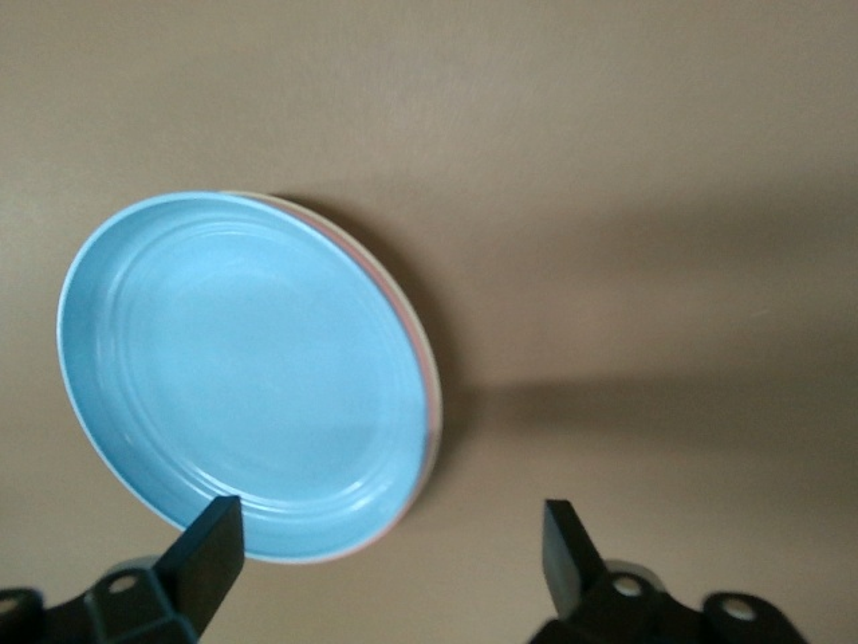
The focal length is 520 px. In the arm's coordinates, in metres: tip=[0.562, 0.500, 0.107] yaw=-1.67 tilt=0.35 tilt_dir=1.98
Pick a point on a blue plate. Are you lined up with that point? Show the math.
Blue plate: pixel (246, 356)
Going straight down, the gripper lands at: (473, 384)
Error right in the image ≈ -0.121 m
Error up in the image ≈ 0.009 m
Image right, in the arm's axes = (cos(yaw), sin(yaw)) = (cos(-1.67), sin(-1.67)) = (-0.099, -0.995)
Image up, in the arm's axes = (-sin(yaw), cos(yaw)) = (0.995, -0.099)
Move = error right × image right + error up × image up = -0.121 × (-0.099, -0.995) + 0.009 × (0.995, -0.099) = (0.021, 0.120) m
Target = tip + move = (0.562, 0.500) + (0.021, 0.120) = (0.583, 0.620) m
Distance to move = √(0.021² + 0.120²) = 0.122 m
Lined up (within 0.02 m)? 0.122 ≥ 0.02, so no
